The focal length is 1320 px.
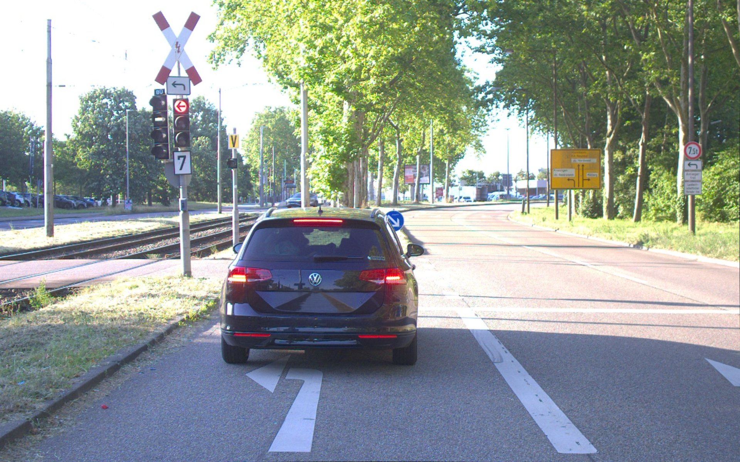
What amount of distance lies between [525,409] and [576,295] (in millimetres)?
11778

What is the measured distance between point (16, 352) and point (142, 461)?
188 inches

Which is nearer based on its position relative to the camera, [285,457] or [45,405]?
[285,457]

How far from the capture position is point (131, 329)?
14.0 m

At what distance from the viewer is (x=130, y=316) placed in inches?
595

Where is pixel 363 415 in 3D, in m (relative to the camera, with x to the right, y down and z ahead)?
(-0.03, 1.34, 9.46)

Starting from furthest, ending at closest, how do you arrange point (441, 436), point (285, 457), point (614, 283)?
point (614, 283) → point (441, 436) → point (285, 457)

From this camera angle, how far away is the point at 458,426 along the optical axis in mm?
9142

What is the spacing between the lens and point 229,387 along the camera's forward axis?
36.2ft

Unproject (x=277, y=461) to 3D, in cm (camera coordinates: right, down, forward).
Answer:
(-54, 139, 784)

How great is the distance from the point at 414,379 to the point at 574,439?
293 cm

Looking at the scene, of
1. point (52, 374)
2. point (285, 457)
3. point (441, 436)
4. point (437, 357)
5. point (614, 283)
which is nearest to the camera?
point (285, 457)

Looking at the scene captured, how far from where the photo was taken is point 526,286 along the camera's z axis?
924 inches

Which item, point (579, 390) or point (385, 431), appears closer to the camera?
point (385, 431)

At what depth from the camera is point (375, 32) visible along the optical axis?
133ft

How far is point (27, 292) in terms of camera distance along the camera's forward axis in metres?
21.8

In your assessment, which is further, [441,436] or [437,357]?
[437,357]

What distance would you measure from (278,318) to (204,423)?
222cm

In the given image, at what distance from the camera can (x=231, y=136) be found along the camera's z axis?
34543 mm

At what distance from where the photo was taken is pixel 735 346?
14244mm

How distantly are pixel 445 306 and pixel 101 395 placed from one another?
359 inches

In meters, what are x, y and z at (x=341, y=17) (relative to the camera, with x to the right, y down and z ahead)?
(-0.87, -6.85, 43.52)

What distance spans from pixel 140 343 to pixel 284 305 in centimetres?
238
